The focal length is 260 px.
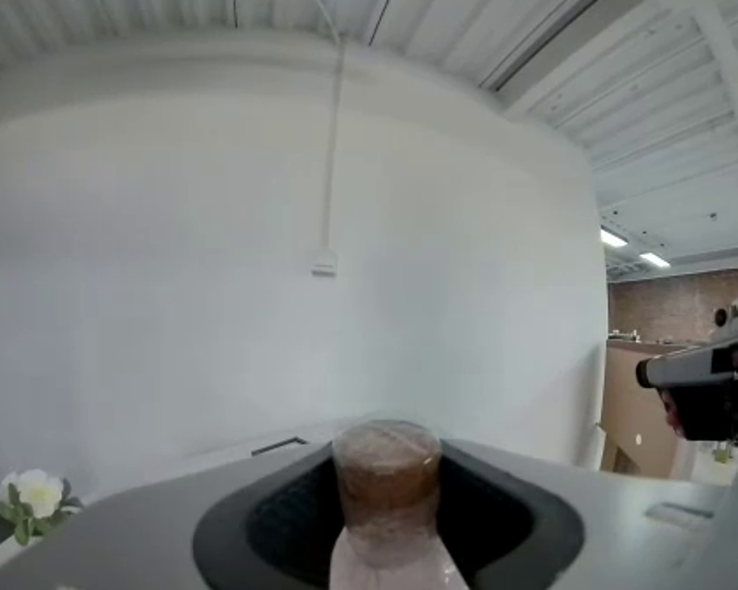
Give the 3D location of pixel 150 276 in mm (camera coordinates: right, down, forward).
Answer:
(-764, -75, 796)

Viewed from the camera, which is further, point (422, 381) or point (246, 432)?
point (422, 381)

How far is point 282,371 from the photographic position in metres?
0.888

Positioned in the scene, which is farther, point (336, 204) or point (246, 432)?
point (336, 204)

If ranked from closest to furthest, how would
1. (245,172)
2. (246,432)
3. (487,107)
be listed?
(246,432) → (245,172) → (487,107)

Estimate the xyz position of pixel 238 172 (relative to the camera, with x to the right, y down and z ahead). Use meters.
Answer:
(-0.497, -0.465, 0.923)

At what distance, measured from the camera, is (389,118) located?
1.139 meters

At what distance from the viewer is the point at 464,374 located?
1090 millimetres

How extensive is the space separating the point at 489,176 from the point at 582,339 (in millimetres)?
1178

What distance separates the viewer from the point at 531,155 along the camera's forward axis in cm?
142.3

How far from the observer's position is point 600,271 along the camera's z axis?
1.523 m

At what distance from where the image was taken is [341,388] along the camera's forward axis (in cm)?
93.7

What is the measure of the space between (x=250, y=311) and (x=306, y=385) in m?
0.325

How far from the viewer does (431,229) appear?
112.6 centimetres

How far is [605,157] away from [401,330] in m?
2.552

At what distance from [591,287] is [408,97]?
1.648 metres

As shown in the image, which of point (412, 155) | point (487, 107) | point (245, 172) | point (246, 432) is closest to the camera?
point (246, 432)

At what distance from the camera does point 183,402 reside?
0.777m

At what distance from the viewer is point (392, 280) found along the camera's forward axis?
1.044 m

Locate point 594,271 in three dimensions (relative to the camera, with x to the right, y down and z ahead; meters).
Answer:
(1.581, -0.196, 1.500)

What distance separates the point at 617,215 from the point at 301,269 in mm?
4089

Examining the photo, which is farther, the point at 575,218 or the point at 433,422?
the point at 575,218

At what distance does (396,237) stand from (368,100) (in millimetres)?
703
